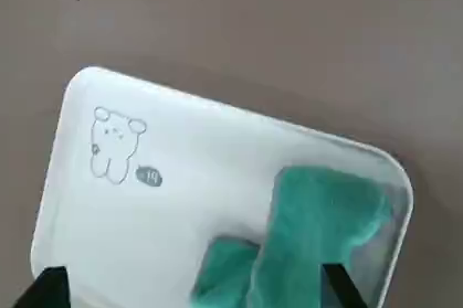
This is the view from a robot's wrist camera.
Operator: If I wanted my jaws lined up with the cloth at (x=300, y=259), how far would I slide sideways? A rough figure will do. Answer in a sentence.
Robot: Lining my fingers up with the cloth at (x=300, y=259) takes a sideways move of 6cm right.
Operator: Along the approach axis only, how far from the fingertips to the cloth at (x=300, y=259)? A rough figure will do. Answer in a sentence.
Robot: In the pointing direction, the distance still to close between the jaws and the cloth at (x=300, y=259) is 12cm.
